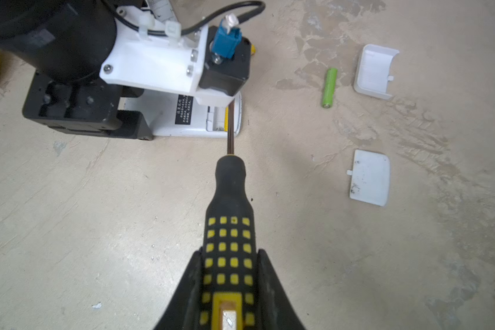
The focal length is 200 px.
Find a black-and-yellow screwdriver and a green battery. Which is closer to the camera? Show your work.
Black-and-yellow screwdriver: at (229, 295), depth ≈ 6.6 cm
Green battery: at (331, 74), depth ≈ 22.2 cm
Comparison: 6.6 < 22.2
Closer: black-and-yellow screwdriver
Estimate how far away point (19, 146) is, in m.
0.240
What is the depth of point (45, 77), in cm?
13.4
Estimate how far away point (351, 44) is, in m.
0.239
